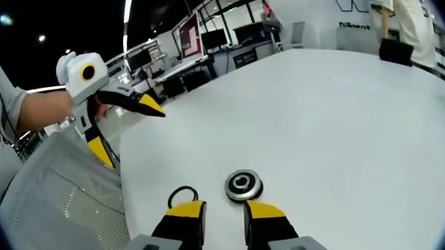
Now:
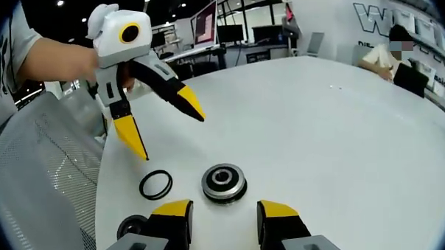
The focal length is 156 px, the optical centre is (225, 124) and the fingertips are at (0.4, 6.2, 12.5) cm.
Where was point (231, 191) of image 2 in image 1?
[250, 193]
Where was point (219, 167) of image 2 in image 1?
[238, 173]
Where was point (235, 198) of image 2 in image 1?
[254, 198]
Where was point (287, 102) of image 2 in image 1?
[283, 101]
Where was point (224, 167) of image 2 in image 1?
[242, 173]
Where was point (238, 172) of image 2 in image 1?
[254, 176]
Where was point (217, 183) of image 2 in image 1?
[238, 187]
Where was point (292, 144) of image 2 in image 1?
[294, 141]
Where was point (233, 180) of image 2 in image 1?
[251, 183]
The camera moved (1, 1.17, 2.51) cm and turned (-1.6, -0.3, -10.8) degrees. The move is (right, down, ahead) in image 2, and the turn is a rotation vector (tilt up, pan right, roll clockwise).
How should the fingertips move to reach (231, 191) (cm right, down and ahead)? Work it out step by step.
Match in image 1: (250, 193)
Lens distortion: small
Corrected for the turn = (250, 193) rotated by (1.6, 0.3, 10.8) degrees = (238, 191)
Parallax in x = 238 − 231 = 7 px, too small to triangulate
Depth by eye ≈ 13.0 cm
Right of the camera ≈ 0.6 cm
Down from the camera ≈ 6.0 cm
From the fingertips = (right, down, depth) − fingertips = (0.6, 6.0, 13.0) − (0.4, 6.2, 12.5) = (0.2, -0.2, 0.5) cm
Would closing now pinch that exact spot? yes
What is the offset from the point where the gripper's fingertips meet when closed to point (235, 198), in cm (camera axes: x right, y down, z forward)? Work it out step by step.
Match in image 1: (254, 198)
Lens distortion: small
Corrected for the turn = (254, 198) rotated by (1.6, 0.3, 10.8) degrees = (241, 197)
Parallax in x = 241 − 235 = 6 px, too small to triangulate
Depth by eye ≈ 13.2 cm
Right of the camera ≈ 0.9 cm
Down from the camera ≈ 6.8 cm
From the fingertips = (right, down, depth) − fingertips = (0.9, 6.8, 13.2) − (0.4, 6.2, 12.5) = (0.5, 0.6, 0.7) cm
Would closing now pinch that exact spot? maybe
